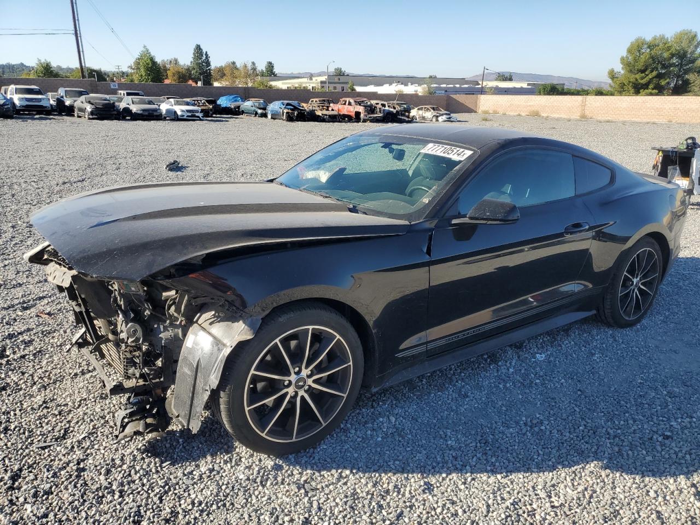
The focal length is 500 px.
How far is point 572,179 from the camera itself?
3729 millimetres

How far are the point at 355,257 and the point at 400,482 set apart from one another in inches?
45.5

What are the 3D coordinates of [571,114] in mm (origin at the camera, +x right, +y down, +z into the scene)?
(19703, -13176, 44188)

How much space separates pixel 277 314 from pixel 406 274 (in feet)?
2.54

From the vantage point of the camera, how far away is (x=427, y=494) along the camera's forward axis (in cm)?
242

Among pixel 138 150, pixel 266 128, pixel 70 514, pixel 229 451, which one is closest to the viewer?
pixel 70 514

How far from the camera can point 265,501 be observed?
7.63 ft

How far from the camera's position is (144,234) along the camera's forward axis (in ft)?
7.88

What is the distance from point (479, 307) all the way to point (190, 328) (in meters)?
1.76

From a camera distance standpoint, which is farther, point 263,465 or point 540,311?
point 540,311

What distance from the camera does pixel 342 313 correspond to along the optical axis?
2699 millimetres

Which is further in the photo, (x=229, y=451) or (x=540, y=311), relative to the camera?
(x=540, y=311)

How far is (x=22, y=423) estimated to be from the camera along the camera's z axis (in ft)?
9.05

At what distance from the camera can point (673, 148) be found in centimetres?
845

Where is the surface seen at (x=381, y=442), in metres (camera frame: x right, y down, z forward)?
(0.18, 1.00, 2.76)

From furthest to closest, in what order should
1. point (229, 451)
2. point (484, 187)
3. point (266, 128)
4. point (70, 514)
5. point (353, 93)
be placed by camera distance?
point (353, 93), point (266, 128), point (484, 187), point (229, 451), point (70, 514)

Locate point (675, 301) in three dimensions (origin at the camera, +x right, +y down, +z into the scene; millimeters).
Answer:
(3131, 377, 4777)

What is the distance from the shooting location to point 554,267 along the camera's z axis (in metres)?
3.48

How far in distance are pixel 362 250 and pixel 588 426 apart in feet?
5.68

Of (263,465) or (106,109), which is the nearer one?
(263,465)

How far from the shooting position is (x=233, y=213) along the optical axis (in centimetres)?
278

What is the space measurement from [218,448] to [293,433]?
418mm

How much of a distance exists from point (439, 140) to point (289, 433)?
2.21m
